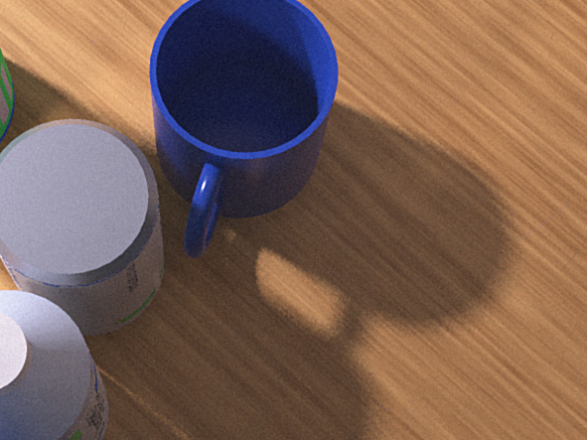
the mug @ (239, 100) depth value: 0.65 m.
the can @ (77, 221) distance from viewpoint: 0.52 m.
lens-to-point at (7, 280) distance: 0.62 m.
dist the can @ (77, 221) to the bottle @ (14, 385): 0.09 m.
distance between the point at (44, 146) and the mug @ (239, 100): 0.15 m.
